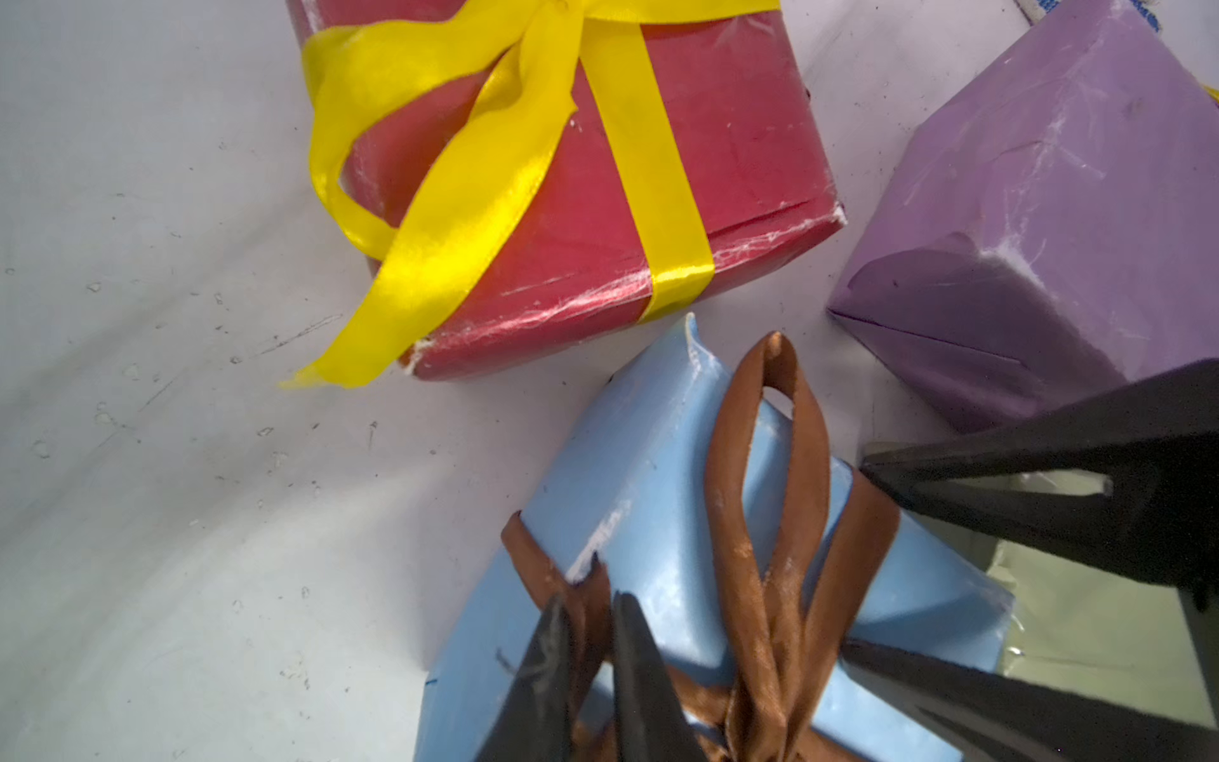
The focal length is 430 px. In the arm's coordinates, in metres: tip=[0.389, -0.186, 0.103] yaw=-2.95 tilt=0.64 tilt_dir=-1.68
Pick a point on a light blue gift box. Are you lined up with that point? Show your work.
Light blue gift box: pixel (647, 528)
Going straight down, the gripper lands at: (600, 618)
Gap right in the picture ≈ 0.012 m
Gap up in the picture ≈ 0.017 m
Picture right, in the arm's axes = (cos(yaw), sin(yaw)) = (cos(-2.95), sin(-2.95)) = (-0.982, -0.190)
Picture up, in the arm's axes = (-sin(yaw), cos(yaw)) = (0.190, -0.982)
Move = gap right * picture right + gap up * picture up = 0.012 * (-0.982, -0.190) + 0.017 * (0.190, -0.982) = (-0.009, -0.019) m
New position = tip + move = (0.389, -0.186) + (-0.009, -0.019) = (0.380, -0.205) m
Distance to move = sqrt((-0.009)^2 + (-0.019)^2) = 0.021 m
Lined up (within 0.02 m)? 0.021 >= 0.02, so no
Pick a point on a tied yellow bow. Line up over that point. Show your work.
Tied yellow bow: pixel (463, 185)
Going straight down, the gripper lands at: (600, 618)
Gap right in the picture ≈ -0.032 m
Gap up in the picture ≈ 0.084 m
Picture right, in the arm's axes = (cos(yaw), sin(yaw)) = (cos(-2.95), sin(-2.95)) = (-0.982, -0.190)
Picture up, in the arm's axes = (-sin(yaw), cos(yaw)) = (0.190, -0.982)
Move = gap right * picture right + gap up * picture up = -0.032 * (-0.982, -0.190) + 0.084 * (0.190, -0.982) = (0.047, -0.076) m
New position = tip + move = (0.389, -0.186) + (0.047, -0.076) = (0.436, -0.262) m
Distance to move = sqrt(0.047^2 + (-0.076)^2) = 0.089 m
Lined up before the move (within 0.02 m)? 0.089 >= 0.02, so no
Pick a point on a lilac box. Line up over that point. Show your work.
Lilac box: pixel (1056, 199)
Going straight down, the gripper lands at: (600, 618)
Gap right in the picture ≈ 0.160 m
Gap up in the picture ≈ 0.113 m
Picture right, in the arm's axes = (cos(yaw), sin(yaw)) = (cos(-2.95), sin(-2.95)) = (-0.982, -0.190)
Picture up, in the arm's axes = (-sin(yaw), cos(yaw)) = (0.190, -0.982)
Move = gap right * picture right + gap up * picture up = 0.160 * (-0.982, -0.190) + 0.113 * (0.190, -0.982) = (-0.136, -0.141) m
New position = tip + move = (0.389, -0.186) + (-0.136, -0.141) = (0.253, -0.327) m
Distance to move = sqrt((-0.136)^2 + (-0.141)^2) = 0.196 m
Lined up before the move (within 0.02 m)? 0.196 >= 0.02, so no
